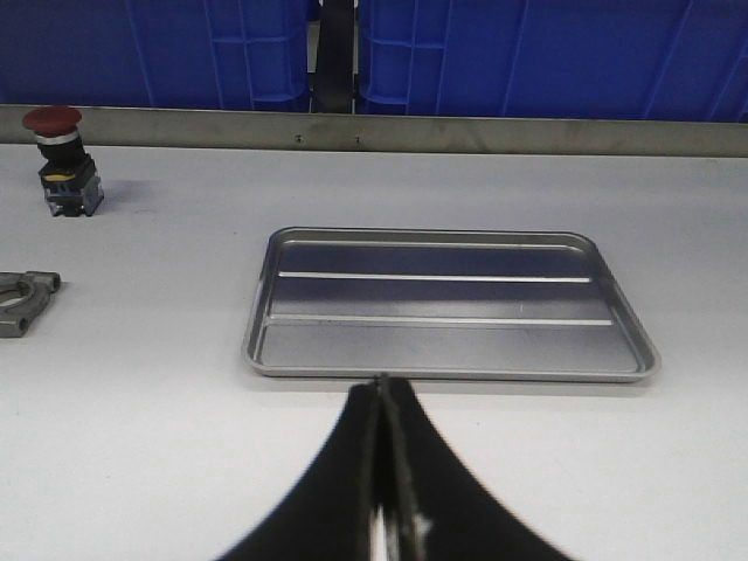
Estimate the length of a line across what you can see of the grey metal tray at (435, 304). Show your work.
Physical size: about 23.8 cm
Opposite edges: (255, 301), (631, 307)
Apparent size = sqrt((631 - 255)^2 + (307 - 301)^2) = 376 px
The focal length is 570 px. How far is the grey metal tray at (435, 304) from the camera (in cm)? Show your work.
Distance = focal length * physical size / apparent size = 570 * 23.8 / 376 = 36.1 cm
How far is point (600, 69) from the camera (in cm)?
52.8
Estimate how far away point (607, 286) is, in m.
0.389
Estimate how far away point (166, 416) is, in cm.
29.7
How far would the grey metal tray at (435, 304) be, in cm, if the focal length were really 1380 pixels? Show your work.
Distance = focal length * physical size / apparent size = 1380 * 23.8 / 376 = 87.4 cm
